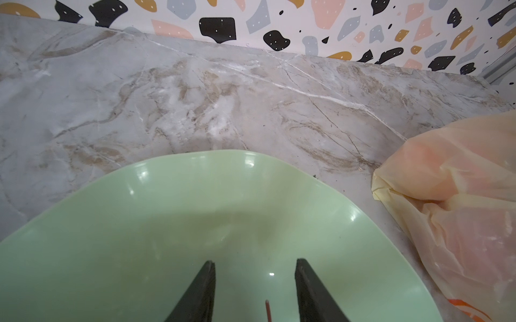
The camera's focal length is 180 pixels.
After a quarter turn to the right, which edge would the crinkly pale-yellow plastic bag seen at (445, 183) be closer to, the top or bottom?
bottom
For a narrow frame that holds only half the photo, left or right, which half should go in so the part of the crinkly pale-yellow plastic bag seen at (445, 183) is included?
right
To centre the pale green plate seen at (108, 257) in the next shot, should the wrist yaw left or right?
left
